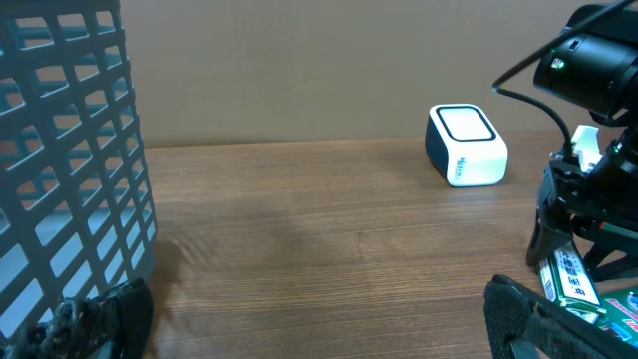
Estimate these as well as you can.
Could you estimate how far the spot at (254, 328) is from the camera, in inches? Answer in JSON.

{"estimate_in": 10.9}

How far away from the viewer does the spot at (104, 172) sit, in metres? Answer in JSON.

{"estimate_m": 0.236}

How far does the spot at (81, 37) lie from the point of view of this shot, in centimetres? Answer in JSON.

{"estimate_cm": 20.4}

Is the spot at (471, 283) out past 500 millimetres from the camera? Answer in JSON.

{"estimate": false}

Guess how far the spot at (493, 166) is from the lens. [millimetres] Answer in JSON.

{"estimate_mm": 453}

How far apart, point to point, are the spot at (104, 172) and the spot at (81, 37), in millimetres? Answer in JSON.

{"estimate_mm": 91}

